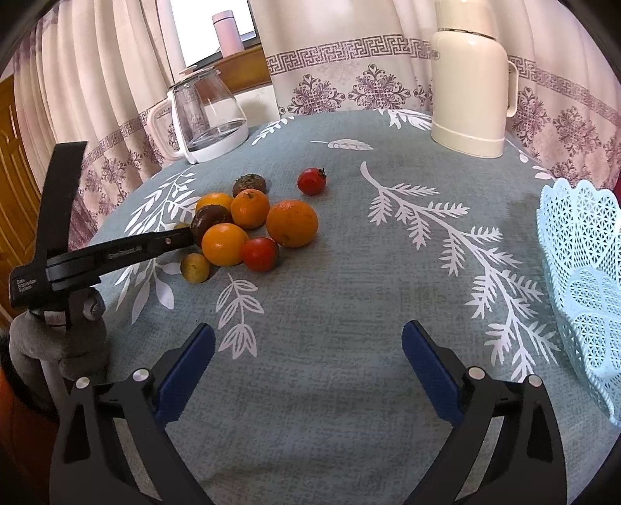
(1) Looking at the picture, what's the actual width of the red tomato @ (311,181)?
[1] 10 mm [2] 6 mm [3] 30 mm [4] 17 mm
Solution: 3
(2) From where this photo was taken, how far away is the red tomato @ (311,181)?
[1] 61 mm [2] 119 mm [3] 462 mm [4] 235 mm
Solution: 4
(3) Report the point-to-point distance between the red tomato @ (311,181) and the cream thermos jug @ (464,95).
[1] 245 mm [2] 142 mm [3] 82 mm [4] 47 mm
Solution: 1
